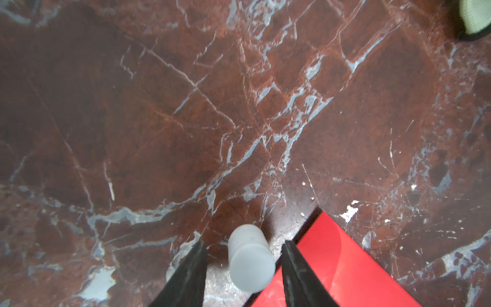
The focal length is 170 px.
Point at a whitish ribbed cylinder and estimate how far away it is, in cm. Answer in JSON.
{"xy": [249, 257], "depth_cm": 8.5}
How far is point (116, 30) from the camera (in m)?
0.096
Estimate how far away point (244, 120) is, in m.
0.106
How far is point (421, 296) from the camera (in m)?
0.124
